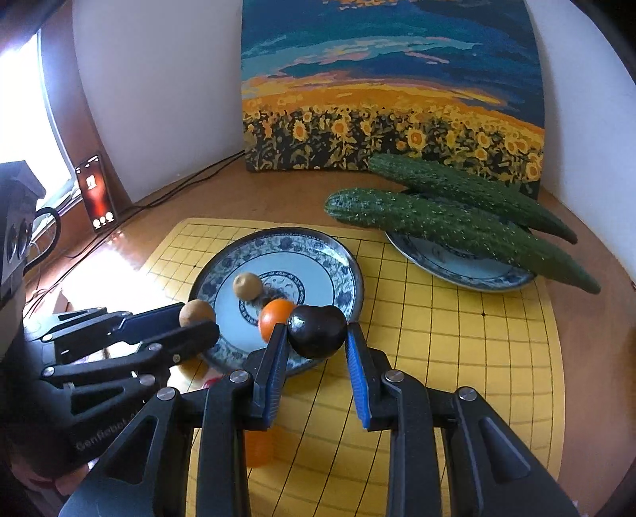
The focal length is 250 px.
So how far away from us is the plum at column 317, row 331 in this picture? Roughly 10.8 centimeters.
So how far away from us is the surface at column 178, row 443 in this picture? Roughly 5.1 centimeters.
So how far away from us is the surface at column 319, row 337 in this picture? Roughly 10.7 centimeters.
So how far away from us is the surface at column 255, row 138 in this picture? Roughly 35.2 centimeters.
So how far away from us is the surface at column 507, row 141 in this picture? Roughly 23.9 centimeters.
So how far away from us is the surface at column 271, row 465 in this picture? Roughly 11.3 centimeters.
